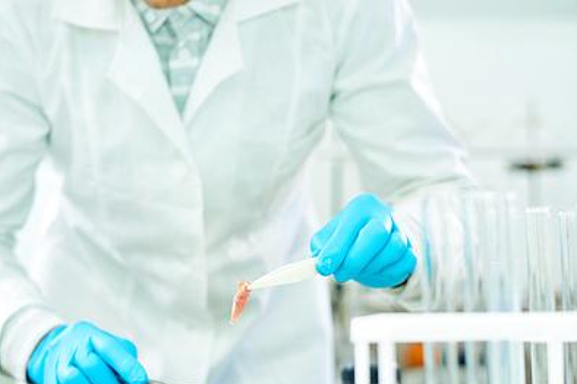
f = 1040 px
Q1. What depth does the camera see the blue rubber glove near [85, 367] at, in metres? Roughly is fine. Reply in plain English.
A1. In camera coordinates, the blue rubber glove near [85, 367] has a depth of 0.86 m.

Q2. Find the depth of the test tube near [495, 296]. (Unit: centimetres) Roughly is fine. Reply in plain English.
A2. The camera sees the test tube near [495, 296] at a depth of 66 cm.

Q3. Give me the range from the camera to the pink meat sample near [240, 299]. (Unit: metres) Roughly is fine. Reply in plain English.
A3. In camera coordinates, the pink meat sample near [240, 299] has a depth of 0.87 m.

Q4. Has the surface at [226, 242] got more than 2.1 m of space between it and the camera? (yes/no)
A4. No.

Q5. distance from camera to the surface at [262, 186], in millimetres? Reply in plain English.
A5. The estimated depth of the surface at [262, 186] from the camera is 1031 mm.

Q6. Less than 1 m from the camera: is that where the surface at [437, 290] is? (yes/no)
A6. Yes.

